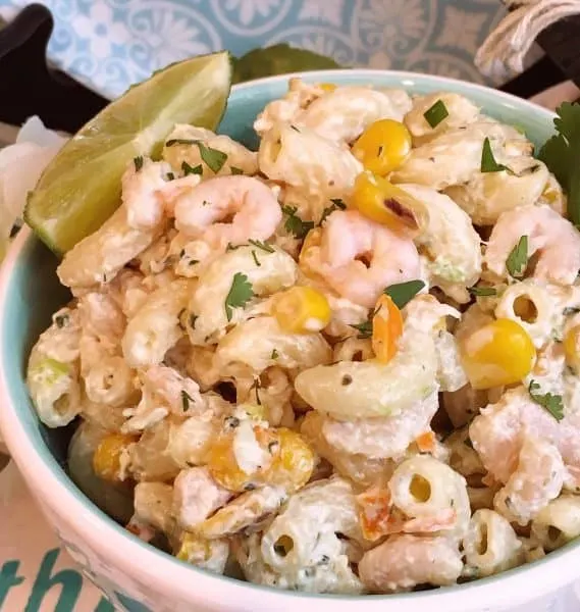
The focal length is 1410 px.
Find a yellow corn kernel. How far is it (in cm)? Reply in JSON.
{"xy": [497, 354], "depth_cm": 21.5}
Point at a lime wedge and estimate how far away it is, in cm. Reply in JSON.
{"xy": [120, 143], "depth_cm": 24.8}
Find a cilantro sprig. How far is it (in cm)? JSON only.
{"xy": [238, 294], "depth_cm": 22.2}
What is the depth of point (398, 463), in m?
0.21
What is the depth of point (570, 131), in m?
0.25
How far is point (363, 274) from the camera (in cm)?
21.9
